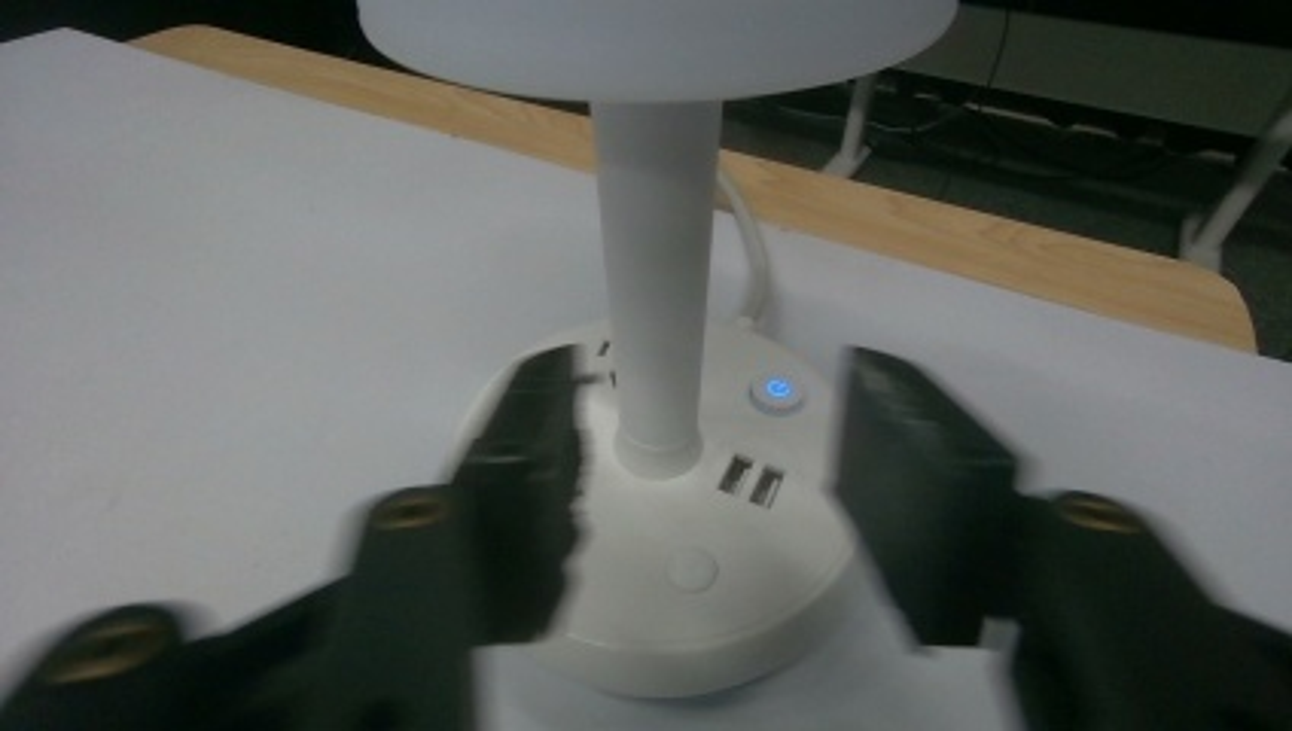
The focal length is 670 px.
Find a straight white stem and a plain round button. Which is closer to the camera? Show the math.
Straight white stem: pixel (656, 290), depth ≈ 13.5 cm
Plain round button: pixel (690, 568), depth ≈ 15.6 cm
Compare the depths: 13.5 < 15.6
Closer to the camera: straight white stem
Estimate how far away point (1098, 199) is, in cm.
158.4
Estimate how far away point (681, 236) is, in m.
0.127
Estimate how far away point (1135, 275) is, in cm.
32.7
